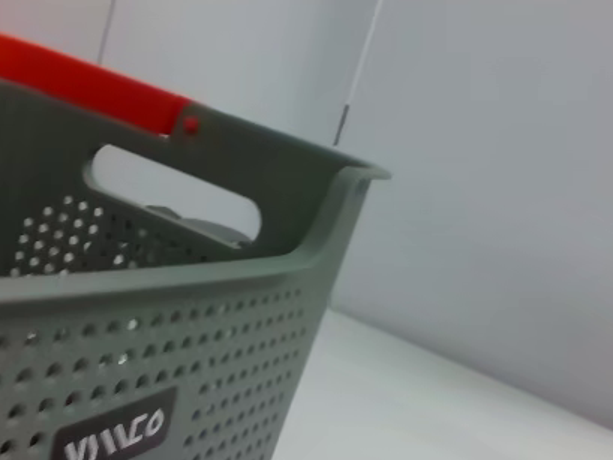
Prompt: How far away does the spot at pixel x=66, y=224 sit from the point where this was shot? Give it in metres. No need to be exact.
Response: 0.50 m

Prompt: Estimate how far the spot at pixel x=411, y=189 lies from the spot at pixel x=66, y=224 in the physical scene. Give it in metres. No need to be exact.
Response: 0.48 m

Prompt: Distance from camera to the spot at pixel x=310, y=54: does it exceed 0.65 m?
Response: yep

